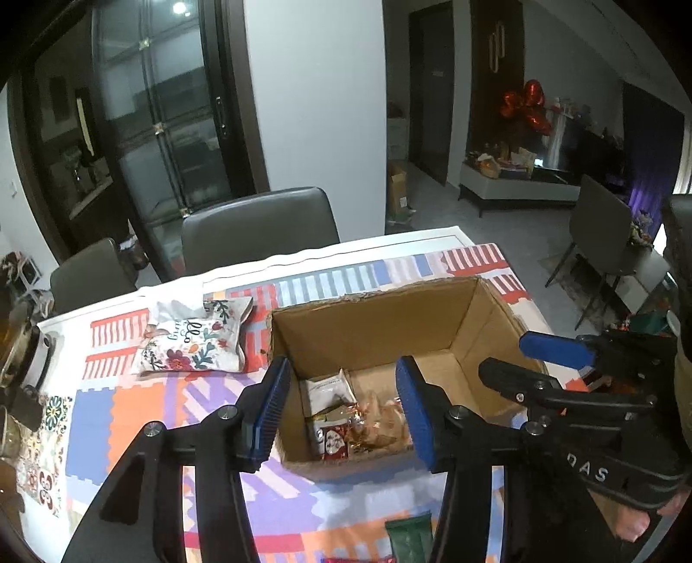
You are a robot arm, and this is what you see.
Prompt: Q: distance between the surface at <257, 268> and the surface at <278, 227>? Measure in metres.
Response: about 0.117 m

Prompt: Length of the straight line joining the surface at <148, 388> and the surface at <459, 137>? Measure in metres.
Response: about 2.773 m

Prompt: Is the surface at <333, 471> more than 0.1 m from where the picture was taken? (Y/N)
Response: Y

